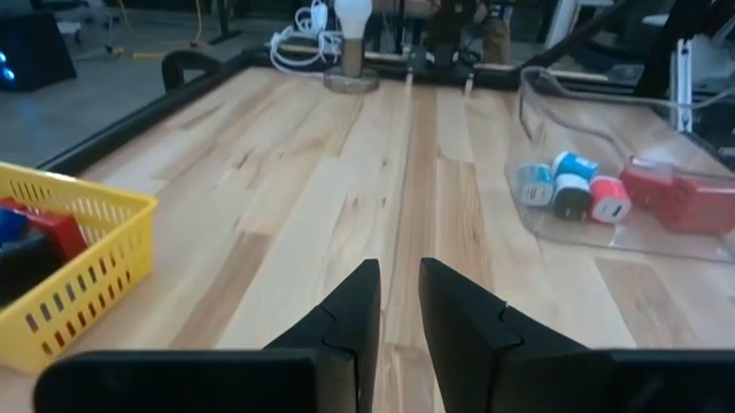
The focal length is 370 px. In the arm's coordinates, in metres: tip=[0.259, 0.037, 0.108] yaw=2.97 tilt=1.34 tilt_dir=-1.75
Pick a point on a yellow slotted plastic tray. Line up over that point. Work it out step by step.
Yellow slotted plastic tray: pixel (52, 314)
Where the gripper would land: below the picture
Gap right in the picture: about -0.175 m
Gap up in the picture: about 0.051 m
Picture right, in the arm's axes = (cos(yaw), sin(yaw)) = (cos(2.97), sin(2.97)) = (-0.985, 0.171)
Picture up, in the arm's axes = (-sin(yaw), cos(yaw)) = (-0.171, -0.985)
Move = gap right * picture right + gap up * picture up = -0.175 * (-0.985, 0.171) + 0.051 * (-0.171, -0.985) = (0.164, -0.080) m
New position = tip + move = (0.259, 0.037) + (0.164, -0.080) = (0.423, -0.043) m
Distance to move = sqrt(0.164^2 + (-0.080)^2) = 0.182 m
Lined up already (within 0.02 m)? 0.182 >= 0.02, so no
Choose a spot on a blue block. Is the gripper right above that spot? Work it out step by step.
Blue block: pixel (14, 221)
Where the gripper would land: below the picture
Gap right in the picture: about -0.250 m
Gap up in the picture: about 0.122 m
Picture right, in the arm's axes = (cos(yaw), sin(yaw)) = (cos(2.97), sin(2.97)) = (-0.985, 0.171)
Picture up, in the arm's axes = (-sin(yaw), cos(yaw)) = (-0.171, -0.985)
Move = gap right * picture right + gap up * picture up = -0.250 * (-0.985, 0.171) + 0.122 * (-0.171, -0.985) = (0.225, -0.163) m
New position = tip + move = (0.259, 0.037) + (0.225, -0.163) = (0.484, -0.126) m
Distance to move = sqrt(0.225^2 + (-0.163)^2) = 0.278 m
Lined up (within 0.02 m)? 0.278 >= 0.02, so no
